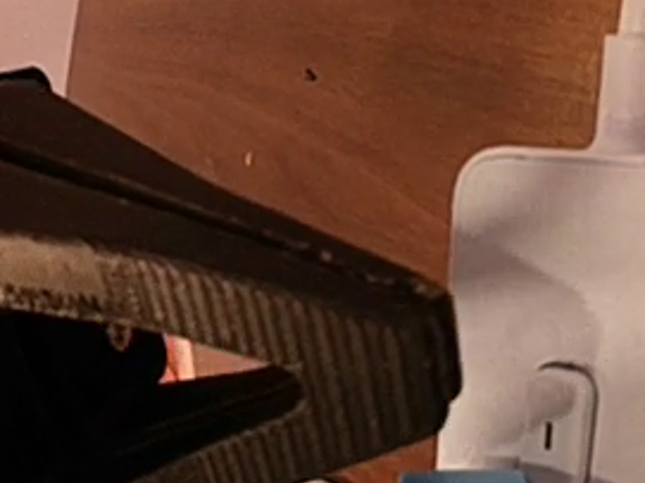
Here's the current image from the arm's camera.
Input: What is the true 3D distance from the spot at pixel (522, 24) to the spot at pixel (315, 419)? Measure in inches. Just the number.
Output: 4.5
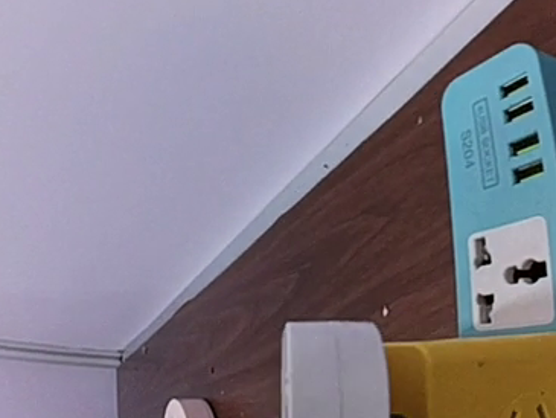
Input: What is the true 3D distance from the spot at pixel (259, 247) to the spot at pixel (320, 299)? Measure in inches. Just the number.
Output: 4.0
